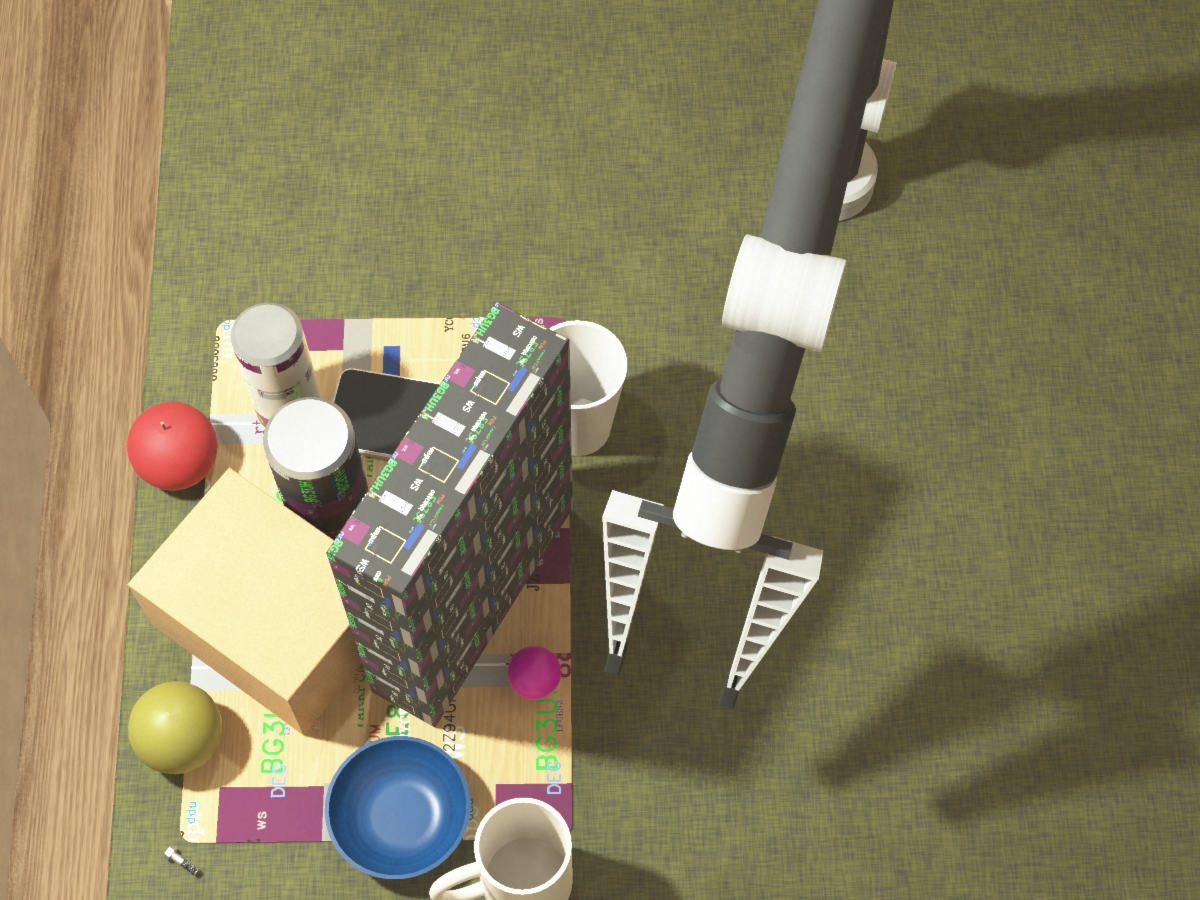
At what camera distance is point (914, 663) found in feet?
4.979

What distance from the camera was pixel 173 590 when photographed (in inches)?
56.82

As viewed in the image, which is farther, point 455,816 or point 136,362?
point 136,362

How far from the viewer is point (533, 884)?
144.2 cm

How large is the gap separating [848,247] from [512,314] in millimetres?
449

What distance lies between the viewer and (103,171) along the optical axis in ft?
9.133

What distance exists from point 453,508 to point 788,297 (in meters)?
0.256

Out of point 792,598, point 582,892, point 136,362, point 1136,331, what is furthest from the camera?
point 136,362

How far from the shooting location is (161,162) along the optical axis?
1.696 m

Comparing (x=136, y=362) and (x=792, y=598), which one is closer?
(x=792, y=598)

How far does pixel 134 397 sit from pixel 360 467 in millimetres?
1221

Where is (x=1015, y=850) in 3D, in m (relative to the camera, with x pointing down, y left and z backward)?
(0.291, -0.302, -1.460)

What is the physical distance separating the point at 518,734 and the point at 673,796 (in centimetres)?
12.3

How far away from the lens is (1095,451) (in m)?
1.591

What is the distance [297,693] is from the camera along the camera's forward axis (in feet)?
4.657

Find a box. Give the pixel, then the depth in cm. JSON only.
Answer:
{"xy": [253, 600], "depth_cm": 144.0}

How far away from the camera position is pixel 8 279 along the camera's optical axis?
8.901 ft

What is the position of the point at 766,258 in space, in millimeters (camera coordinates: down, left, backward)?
(-110, -96, -1159)
